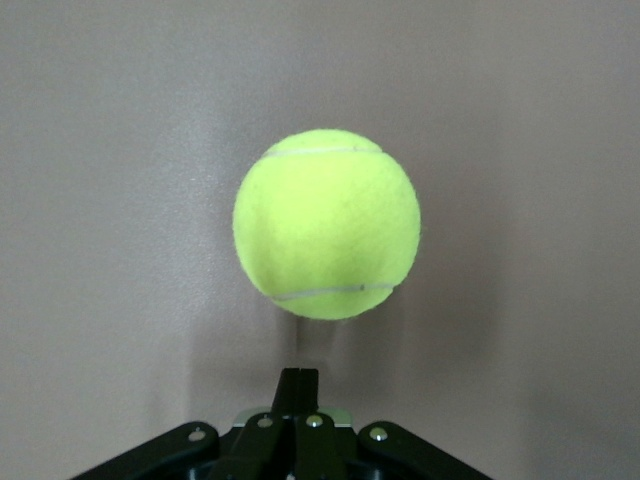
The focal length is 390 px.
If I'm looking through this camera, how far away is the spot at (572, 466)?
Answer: 17.2 cm
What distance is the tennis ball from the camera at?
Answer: 11.2 cm
